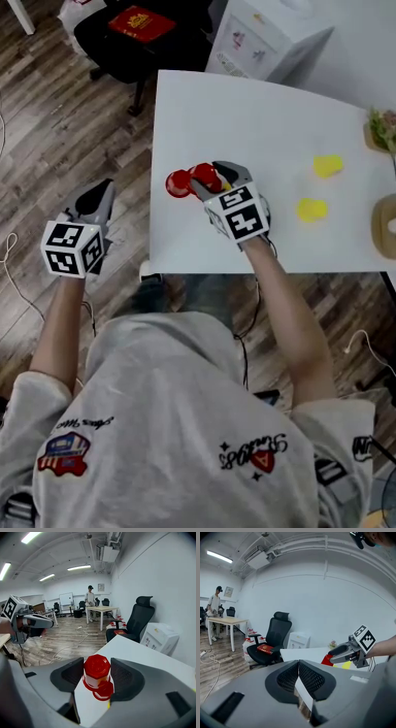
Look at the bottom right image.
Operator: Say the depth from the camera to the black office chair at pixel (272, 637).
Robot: 43.8 in.
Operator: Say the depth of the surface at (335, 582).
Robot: 33.7 in.
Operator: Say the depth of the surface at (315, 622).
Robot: 41.9 in.
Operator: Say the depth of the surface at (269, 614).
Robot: 56.4 in.
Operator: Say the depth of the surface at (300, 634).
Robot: 35.7 in.
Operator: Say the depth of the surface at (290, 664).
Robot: 3.5 in.
